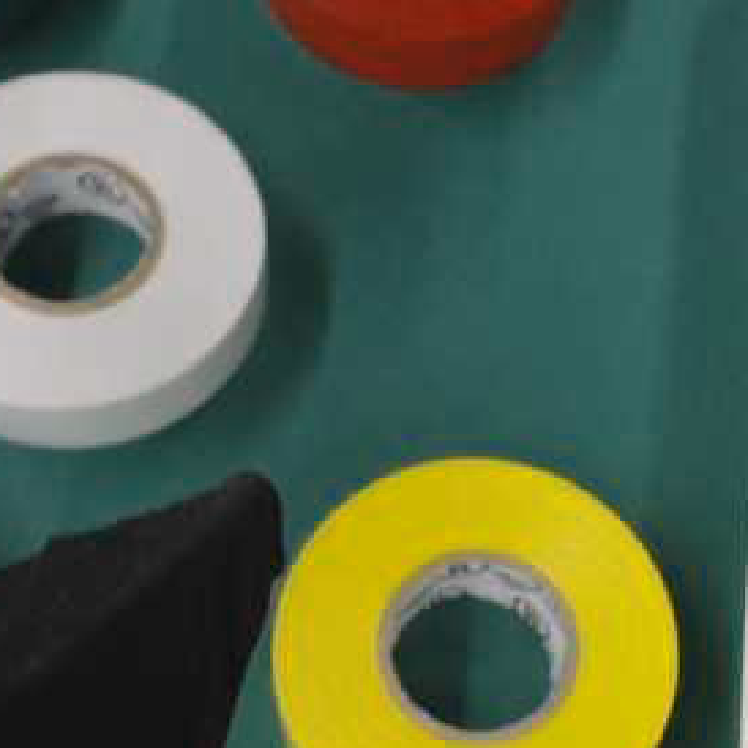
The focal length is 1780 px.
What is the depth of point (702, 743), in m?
0.338
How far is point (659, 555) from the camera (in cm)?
35.4
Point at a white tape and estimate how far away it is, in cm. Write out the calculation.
Pixel: (94, 372)
Opposite edges: (65, 75), (65, 446)
Size in pixels = 446 - 75 = 371 px
True size ≈ 7.7 cm
Distance from the camera = focal length * true size / size in pixels = 1780 * 7.7 / 371 = 36.9 cm
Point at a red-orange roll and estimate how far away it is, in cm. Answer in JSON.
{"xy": [408, 23], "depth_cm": 37.0}
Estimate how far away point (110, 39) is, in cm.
39.0
